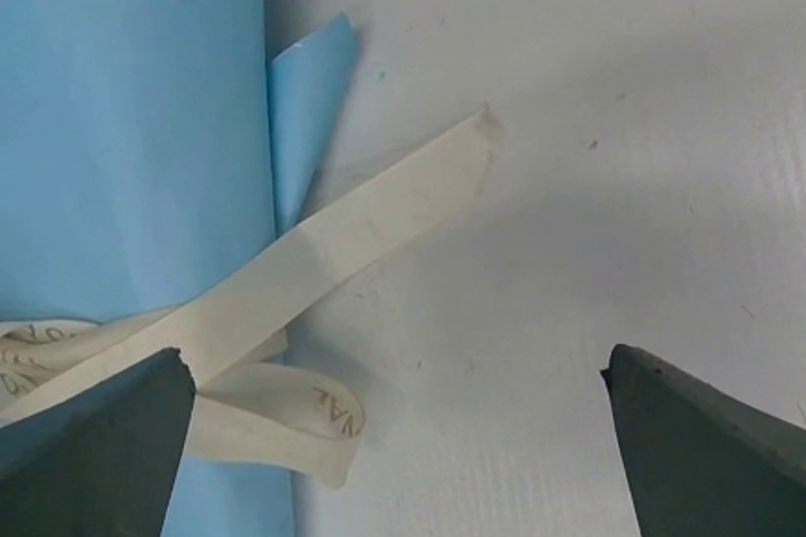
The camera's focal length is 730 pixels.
Relative to the bouquet at column 92, row 155, does the gripper go away from or toward it when sliding slightly right in the camera's view?
Answer:
away from
Which horizontal direction in the image must a gripper holding the cream ribbon at column 264, row 412 go to deliver it to the bouquet at column 92, row 155, left or right?
Answer:
left
For a loop over y counting up from 0 in top-left-origin pixel coordinates, which is reached first, the cream ribbon at column 264, row 412 or the bouquet at column 92, row 155?
Answer:
the bouquet
